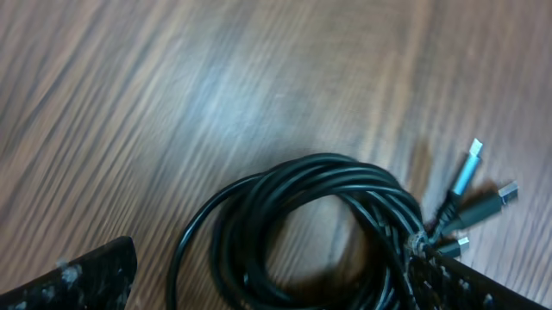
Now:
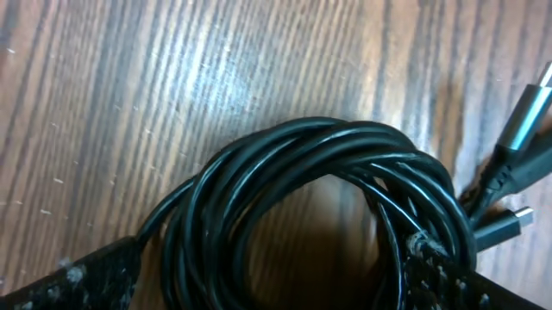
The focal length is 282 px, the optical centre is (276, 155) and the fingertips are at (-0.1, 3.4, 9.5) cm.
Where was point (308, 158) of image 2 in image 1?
[327, 181]
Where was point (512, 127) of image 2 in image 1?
[456, 179]
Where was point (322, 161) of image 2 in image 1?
[336, 185]
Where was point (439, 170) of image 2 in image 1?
[414, 204]
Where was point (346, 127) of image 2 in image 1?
[356, 165]
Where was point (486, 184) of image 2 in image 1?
[439, 216]
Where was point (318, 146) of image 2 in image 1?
[335, 174]
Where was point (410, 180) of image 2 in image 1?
[393, 207]
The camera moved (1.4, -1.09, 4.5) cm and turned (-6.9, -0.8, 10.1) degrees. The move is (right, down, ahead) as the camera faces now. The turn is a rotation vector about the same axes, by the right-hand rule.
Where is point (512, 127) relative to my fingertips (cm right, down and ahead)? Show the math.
Match in image 1: (456, 179)
Lens distortion: small
Without the rotation = (456, 179) rotated by (6.9, 0.8, -10.1) degrees = (461, 113)
Parallax in x = 461 − 512 = -51 px
Pixels from centre = 461 − 276 = 185 px
Depth = (focal length × move right − pixels from centre × move ahead) ÷ parallax = (282 × 1.4 − 185 × 4.5) ÷ (-51) = (394.8 − 832.5) ÷ (-51) = -437.7 ÷ (-51) = 8.6 cm
Right of the camera = (x − centre x) × depth ÷ focal length = (512 − 276) × 8.6 ÷ 282 = 7.2 cm
Down from the camera = (y − centre y) × depth ÷ focal length = (127 − 155) × 8.6 ÷ 282 = -0.9 cm
Offset = (right, down, depth) − fingertips = (7.2, -0.9, 8.6) − (-0.1, 3.4, 9.5) = (7.3, -4.3, -0.9) cm
Between the fingers? no
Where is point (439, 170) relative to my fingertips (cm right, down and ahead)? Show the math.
Match in image 1: (414, 204)
Lens distortion: small
Without the rotation = (414, 204) rotated by (6.9, 0.8, -10.1) degrees = (421, 145)
Parallax in y = 145 − 170 = -25 px
Pixels from centre = 145 − 155 = -10 px
Depth = (focal length × move down − pixels from centre × move ahead) ÷ parallax = (282 × (-1.09) − (-10) × 4.5) ÷ (-25) = (-307.38 − (-45)) ÷ (-25) = -262.38 ÷ (-25) = 10.5 cm
Right of the camera = (x − centre x) × depth ÷ focal length = (439 − 276) × 10.5 ÷ 282 = 6.1 cm
Down from the camera = (y − centre y) × depth ÷ focal length = (170 − 155) × 10.5 ÷ 282 = 0.6 cm
Offset = (right, down, depth) − fingertips = (6.1, 0.6, 10.5) − (-0.1, 3.4, 9.5) = (6.2, -2.8, 1.0) cm
Between the fingers? no
